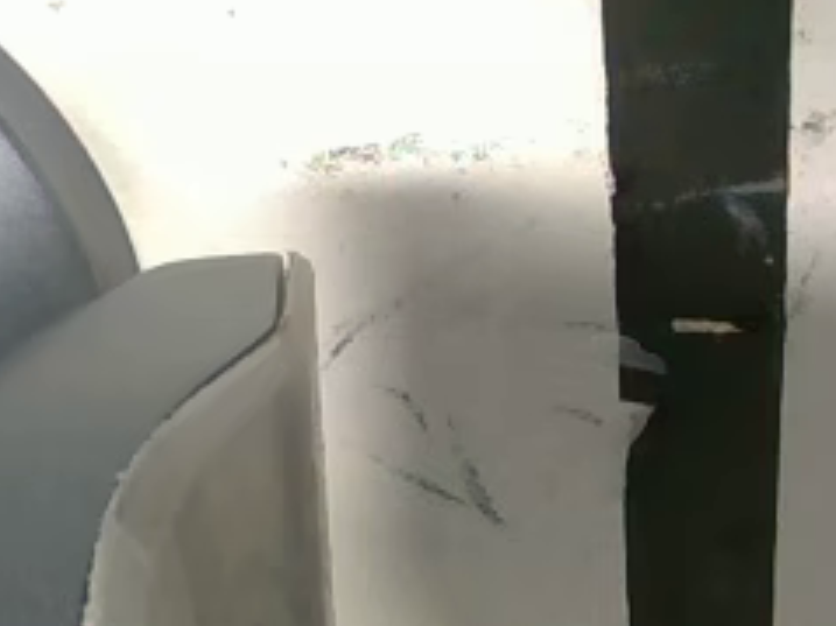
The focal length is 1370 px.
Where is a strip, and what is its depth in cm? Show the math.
Location: (697, 152)
Endpoints: (605, 139), (787, 143)
Span in pixels = sqrt((787 - 605)^2 + (143 - 139)^2) = 182 px
Physical span: about 2.0 cm
Distance = focal length * physical span / span in pixels = 1370 * 2.0 / 182 = 15.1 cm
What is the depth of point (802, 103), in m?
0.153
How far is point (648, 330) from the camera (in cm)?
17.4
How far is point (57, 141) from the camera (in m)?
0.179
